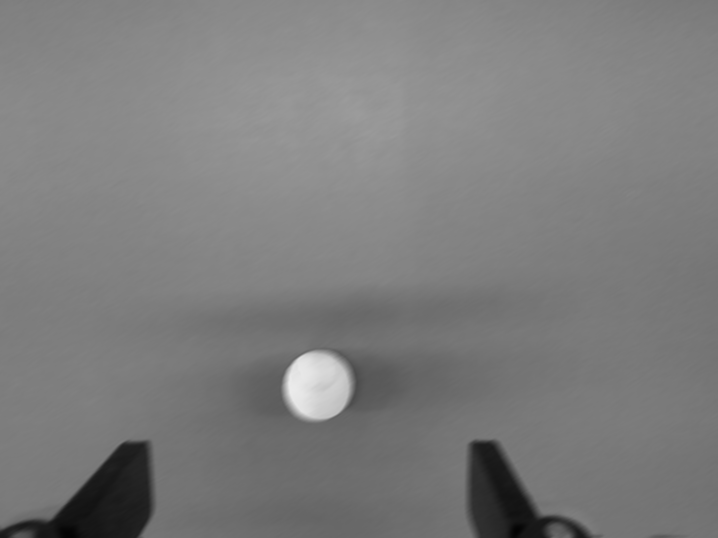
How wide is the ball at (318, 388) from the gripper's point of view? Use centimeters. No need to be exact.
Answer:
7 cm.
